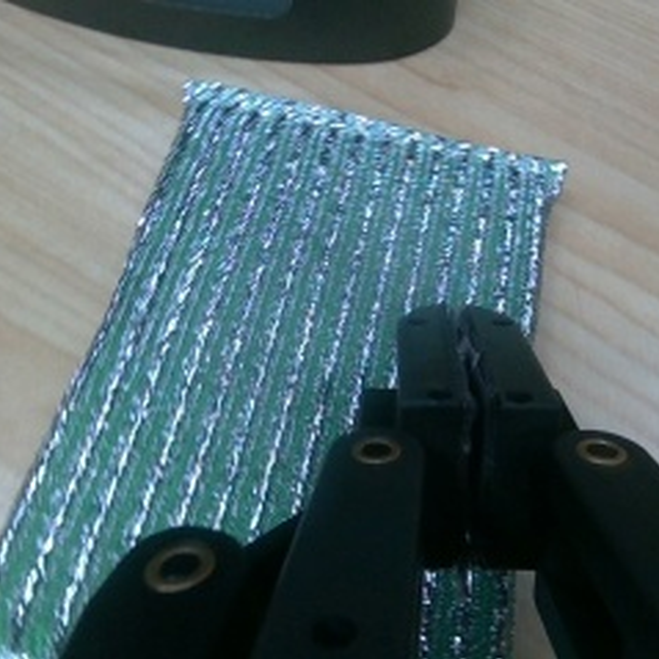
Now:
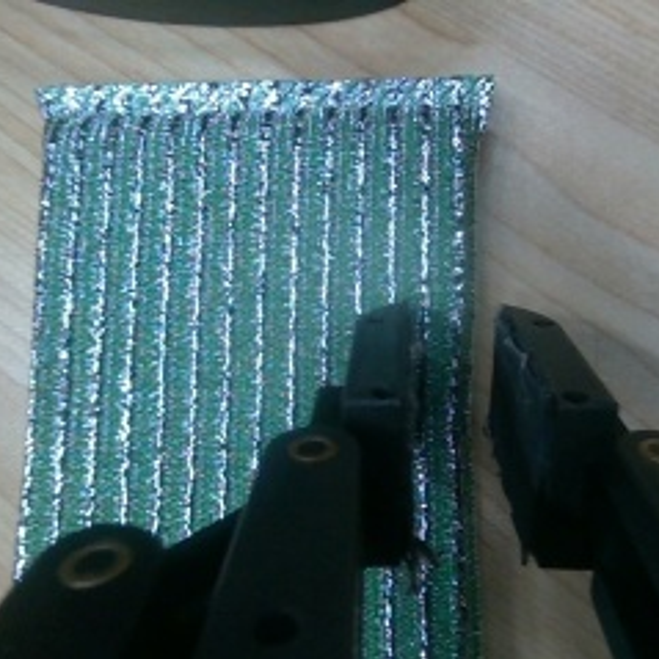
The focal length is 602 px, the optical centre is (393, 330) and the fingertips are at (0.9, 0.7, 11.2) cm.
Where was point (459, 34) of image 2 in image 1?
[444, 82]
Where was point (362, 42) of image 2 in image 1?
[371, 81]
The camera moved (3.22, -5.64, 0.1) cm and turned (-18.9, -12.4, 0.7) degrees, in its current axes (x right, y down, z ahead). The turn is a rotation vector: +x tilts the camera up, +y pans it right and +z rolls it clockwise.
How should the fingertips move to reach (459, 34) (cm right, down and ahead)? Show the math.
Match in image 1: (444, 82)
Lens distortion: small
With the camera's turn undone = (444, 82) rotated by (18.9, 12.4, -0.7) degrees = (605, -223)
Shift in y = -223 - 34 = -257 px
Pixels from centre = -223 - 330 = -553 px
Depth = (focal length * move down - pixels from centre * move ahead) / shift = (602 * (-5.64) - (-553) * 0.1) / (-257) = (-3395.28 - (-55.3)) / (-257) = -3339.98 / (-257) = 13.0 cm
Right of the camera = (x - centre x) * depth / focal length = (459 - 393) * 13.0 / 602 = 1.4 cm
Down from the camera = (y - centre y) * depth / focal length = (34 - 330) * 13.0 / 602 = -6.4 cm
Offset = (right, down, depth) - fingertips = (1.4, -6.4, 13.0) - (0.9, 0.7, 11.2) = (0.5, -7.1, 1.8) cm
Between the fingers? no
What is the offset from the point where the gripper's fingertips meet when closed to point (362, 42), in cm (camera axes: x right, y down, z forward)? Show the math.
Match in image 1: (371, 81)
Lens distortion: small
With the camera's turn undone = (371, 81) rotated by (18.9, 12.4, -0.7) degrees = (509, -209)
Shift in y = -209 - 42 = -251 px
Pixels from centre = -209 - 330 = -539 px
Depth = (focal length * move down - pixels from centre * move ahead) / shift = (602 * (-5.64) - (-539) * 0.1) / (-251) = (-3395.28 - (-53.9)) / (-251) = -3341.38 / (-251) = 13.3 cm
Right of the camera = (x - centre x) * depth / focal length = (362 - 393) * 13.3 / 602 = -0.7 cm
Down from the camera = (y - centre y) * depth / focal length = (42 - 330) * 13.3 / 602 = -6.4 cm
Offset = (right, down, depth) - fingertips = (-0.7, -6.4, 13.3) - (0.9, 0.7, 11.2) = (-1.6, -7.1, 2.1) cm
Between the fingers? no
